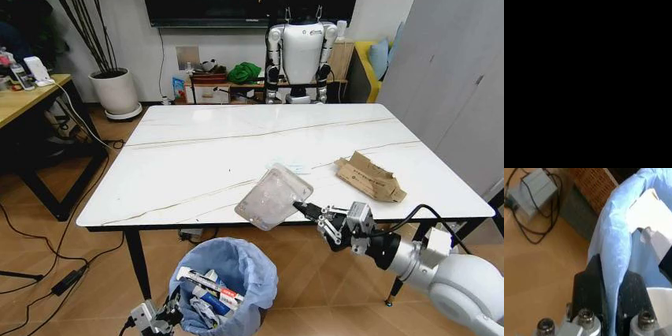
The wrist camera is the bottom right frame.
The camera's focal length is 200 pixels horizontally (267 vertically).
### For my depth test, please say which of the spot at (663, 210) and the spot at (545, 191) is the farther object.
spot at (545, 191)

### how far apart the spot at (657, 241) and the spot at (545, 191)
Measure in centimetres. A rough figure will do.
97

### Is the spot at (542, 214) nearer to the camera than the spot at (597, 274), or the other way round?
spot at (597, 274)

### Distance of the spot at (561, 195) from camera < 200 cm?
Yes

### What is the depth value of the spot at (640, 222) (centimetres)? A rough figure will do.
12

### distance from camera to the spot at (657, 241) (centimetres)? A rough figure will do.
11

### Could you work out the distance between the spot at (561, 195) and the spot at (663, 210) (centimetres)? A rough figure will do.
105

